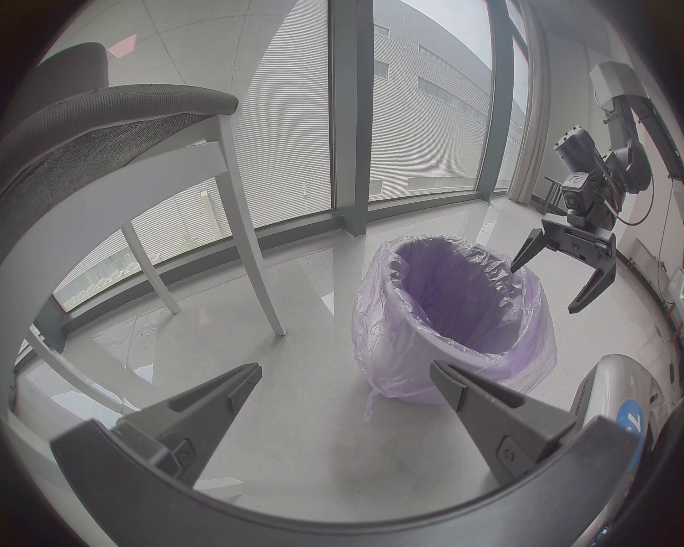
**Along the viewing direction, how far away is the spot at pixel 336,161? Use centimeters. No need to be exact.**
64 cm

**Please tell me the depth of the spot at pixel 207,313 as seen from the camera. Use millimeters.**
435 mm

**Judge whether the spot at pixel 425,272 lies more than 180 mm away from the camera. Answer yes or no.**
Yes

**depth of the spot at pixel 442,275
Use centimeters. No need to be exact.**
30 cm

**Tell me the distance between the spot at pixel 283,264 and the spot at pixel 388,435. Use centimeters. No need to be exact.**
54 cm

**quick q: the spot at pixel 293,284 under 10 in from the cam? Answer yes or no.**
No

